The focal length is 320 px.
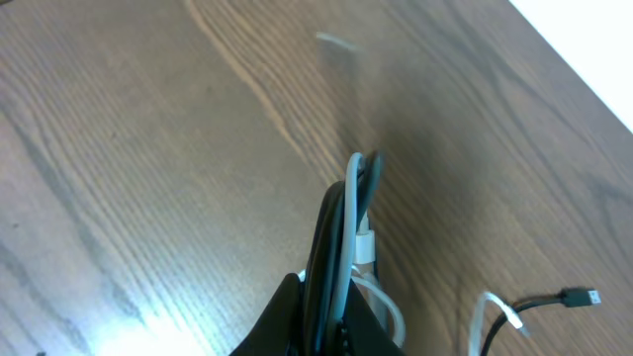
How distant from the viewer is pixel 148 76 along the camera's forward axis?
312mm

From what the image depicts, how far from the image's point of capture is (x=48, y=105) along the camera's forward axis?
0.29 metres

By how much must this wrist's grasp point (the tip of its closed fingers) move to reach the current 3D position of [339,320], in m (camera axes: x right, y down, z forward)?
(0.006, -0.001, -0.021)

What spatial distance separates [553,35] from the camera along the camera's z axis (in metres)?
0.40

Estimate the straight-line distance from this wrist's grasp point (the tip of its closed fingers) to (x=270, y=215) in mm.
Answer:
208

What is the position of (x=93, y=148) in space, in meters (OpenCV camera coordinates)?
(-0.204, -0.027, 0.287)

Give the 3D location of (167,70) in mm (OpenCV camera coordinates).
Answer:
(-150, -107, 316)

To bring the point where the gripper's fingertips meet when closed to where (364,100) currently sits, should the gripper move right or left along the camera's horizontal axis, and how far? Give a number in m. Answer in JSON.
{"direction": "right", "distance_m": 0.050}

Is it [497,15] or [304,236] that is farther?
[497,15]

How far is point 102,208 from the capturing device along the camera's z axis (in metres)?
0.28

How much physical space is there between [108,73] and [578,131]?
52.0 cm

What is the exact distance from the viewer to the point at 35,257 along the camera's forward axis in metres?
0.26

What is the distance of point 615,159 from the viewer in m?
0.38

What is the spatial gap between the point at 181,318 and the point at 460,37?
424mm

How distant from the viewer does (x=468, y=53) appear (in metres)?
0.38

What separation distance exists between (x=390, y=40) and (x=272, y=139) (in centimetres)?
18.4

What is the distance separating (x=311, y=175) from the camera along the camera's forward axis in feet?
1.03

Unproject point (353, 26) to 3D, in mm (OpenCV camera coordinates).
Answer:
(39, -174, 365)

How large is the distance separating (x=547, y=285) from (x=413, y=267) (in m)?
0.15

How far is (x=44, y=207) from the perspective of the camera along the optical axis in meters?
0.27

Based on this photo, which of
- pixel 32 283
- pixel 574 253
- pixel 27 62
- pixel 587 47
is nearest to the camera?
pixel 32 283

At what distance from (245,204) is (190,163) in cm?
6.4

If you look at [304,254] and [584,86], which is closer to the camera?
[304,254]

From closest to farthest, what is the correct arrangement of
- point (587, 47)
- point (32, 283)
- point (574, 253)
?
point (32, 283)
point (574, 253)
point (587, 47)

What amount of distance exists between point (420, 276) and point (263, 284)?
14.8 centimetres

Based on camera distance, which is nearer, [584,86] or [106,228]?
[106,228]

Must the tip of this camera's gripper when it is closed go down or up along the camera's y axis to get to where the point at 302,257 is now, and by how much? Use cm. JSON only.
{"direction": "down", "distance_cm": 3.8}
